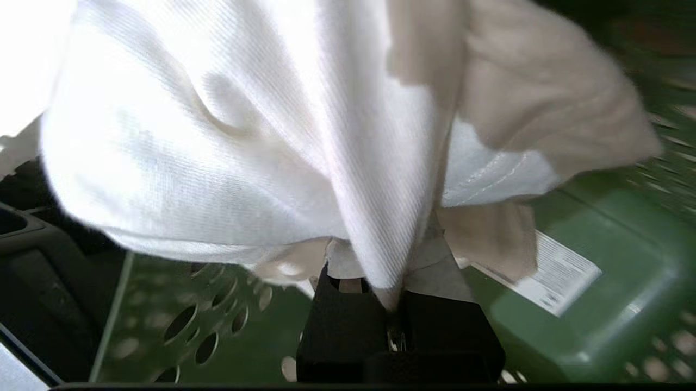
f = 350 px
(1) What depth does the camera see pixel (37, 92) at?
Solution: 18.4in, roughly.
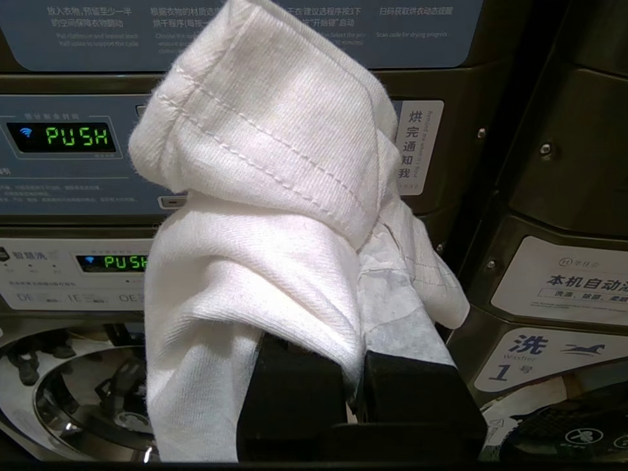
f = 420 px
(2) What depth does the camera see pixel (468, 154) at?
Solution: 13.7in, roughly.
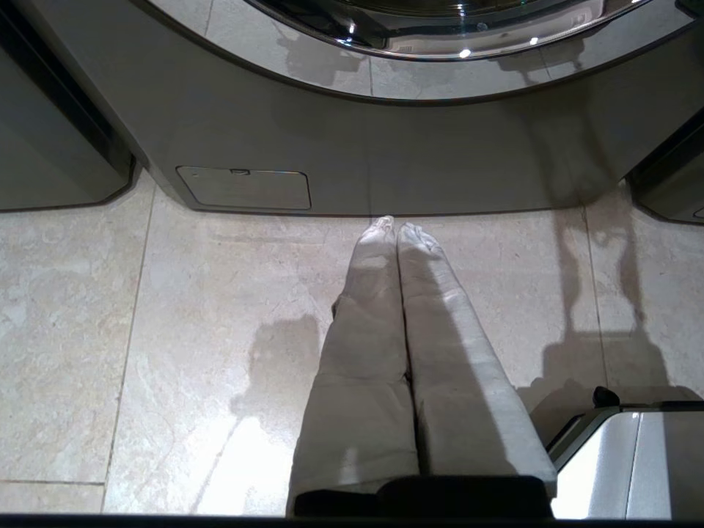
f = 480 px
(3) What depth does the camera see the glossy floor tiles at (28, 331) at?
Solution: 26.5in, roughly.
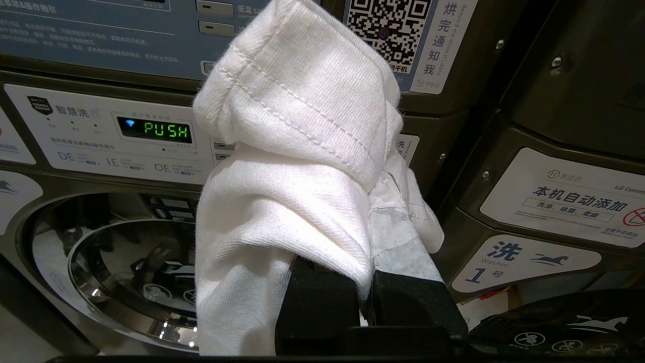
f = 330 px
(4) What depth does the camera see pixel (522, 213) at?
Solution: 15.0in, roughly.
